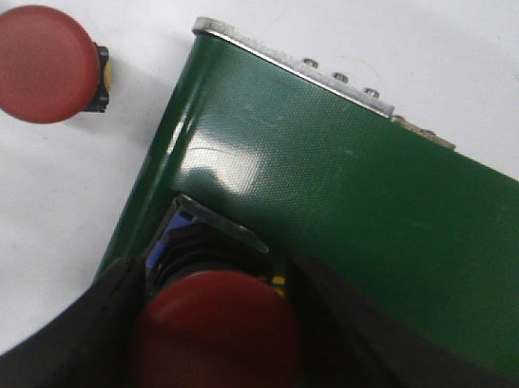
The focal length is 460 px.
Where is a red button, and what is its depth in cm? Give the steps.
Location: (38, 57)
Opposite edges: (38, 6), (38, 122)
Span in pixels = 122 - 6 = 116 px
True span ≈ 3.8 cm
Distance from the camera = focal length × true span / span in pixels = 460 × 3.8 / 116 = 15.1 cm
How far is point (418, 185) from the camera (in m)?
0.187
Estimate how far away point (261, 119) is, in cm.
17.3
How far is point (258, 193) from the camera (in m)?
0.177
